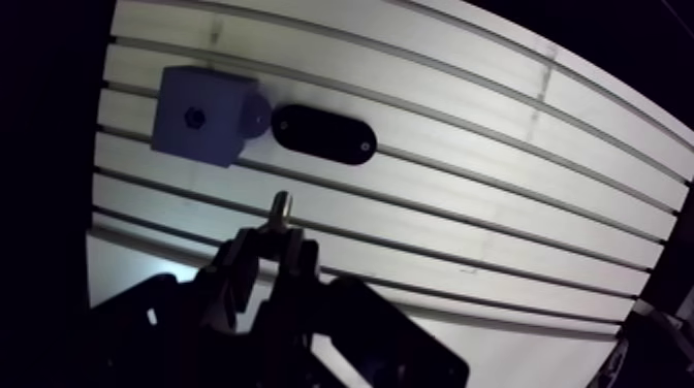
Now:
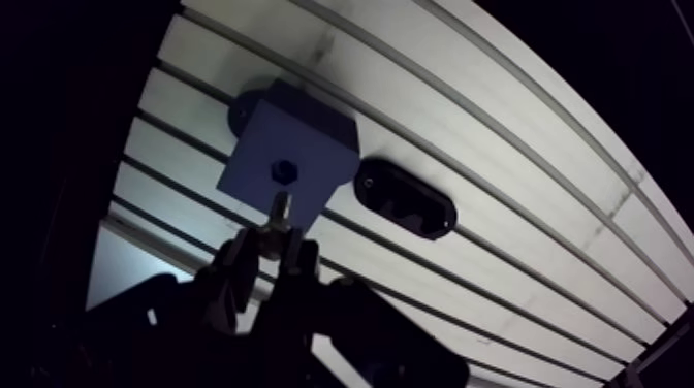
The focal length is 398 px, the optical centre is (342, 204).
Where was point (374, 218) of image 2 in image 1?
[303, 160]
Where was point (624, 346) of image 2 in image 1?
[637, 248]
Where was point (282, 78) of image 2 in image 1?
[193, 65]
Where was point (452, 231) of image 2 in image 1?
[377, 153]
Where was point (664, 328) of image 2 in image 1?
[674, 218]
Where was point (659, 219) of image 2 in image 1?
[602, 92]
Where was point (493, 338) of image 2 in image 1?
[478, 266]
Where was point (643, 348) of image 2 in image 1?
[661, 247]
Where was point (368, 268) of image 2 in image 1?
[316, 214]
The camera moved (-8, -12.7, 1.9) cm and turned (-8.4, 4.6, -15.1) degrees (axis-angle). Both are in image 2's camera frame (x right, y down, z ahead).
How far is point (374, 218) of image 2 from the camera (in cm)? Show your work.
Same point in image 1: (303, 160)
Lens distortion: small
With the camera's turn undone = (303, 160) rotated by (8.4, -4.6, 15.1) degrees = (290, 86)
Parallax in y = 86 - 218 = -132 px
Pixels from centre = 86 - 204 = -118 px
Depth = (focal length * move down - pixels from centre * move ahead) / parallax = (398 * (-12.7) - (-118) * 1.9) / (-132) = (-5054.6 - (-224.2)) / (-132) = -4830.4 / (-132) = 36.6 cm
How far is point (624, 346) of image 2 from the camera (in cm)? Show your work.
Same point in image 1: (637, 248)
Lens distortion: too large to triangulate
Depth ~ 48.4 cm
